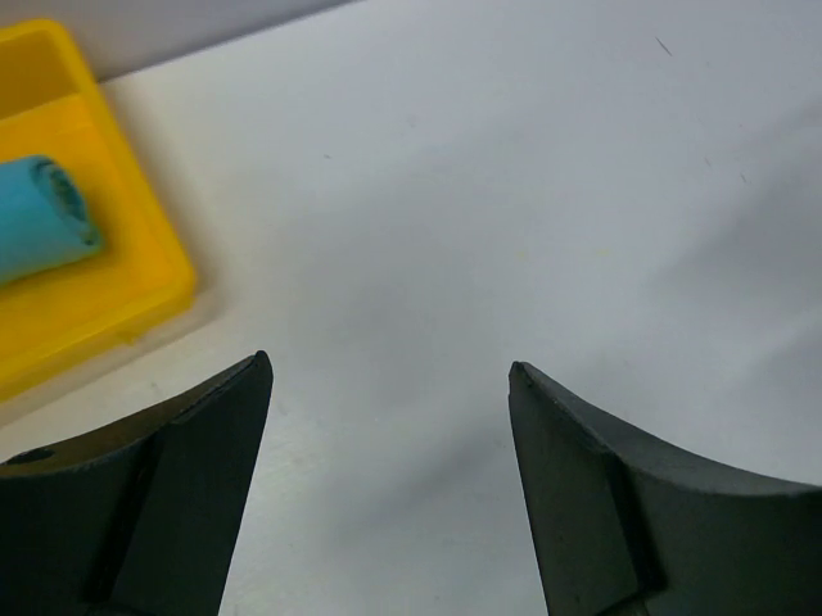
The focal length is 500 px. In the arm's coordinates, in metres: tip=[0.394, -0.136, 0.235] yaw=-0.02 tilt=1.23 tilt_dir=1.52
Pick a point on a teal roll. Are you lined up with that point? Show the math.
Teal roll: at (49, 231)
Going straight down, the gripper lands at: (372, 440)
Gap right in the picture ≈ -0.213 m
Gap up in the picture ≈ 0.120 m
Picture right, in the arm's axes = (cos(yaw), sin(yaw)) = (cos(-0.02), sin(-0.02)) = (1.000, -0.020)
Picture up, in the arm's axes = (-sin(yaw), cos(yaw)) = (0.020, 1.000)
Move = gap right × picture right + gap up × picture up = -0.213 × (1.000, -0.020) + 0.120 × (0.020, 1.000) = (-0.211, 0.124) m
Goal = tip + move = (0.394, -0.136) + (-0.211, 0.124) = (0.183, -0.012) m
Distance to move = √((-0.211)² + 0.124²) = 0.245 m
Lined up (within 0.02 m)? 0.245 ≥ 0.02, so no
